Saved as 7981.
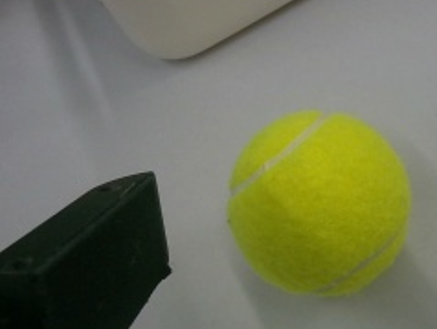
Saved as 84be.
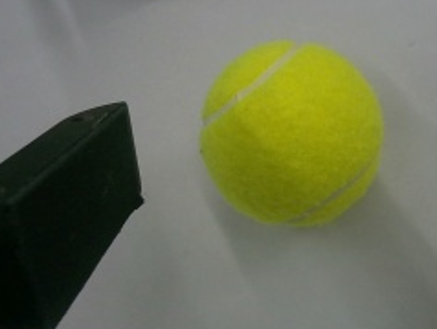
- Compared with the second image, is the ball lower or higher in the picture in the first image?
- Lower
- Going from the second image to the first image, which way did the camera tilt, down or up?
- Up
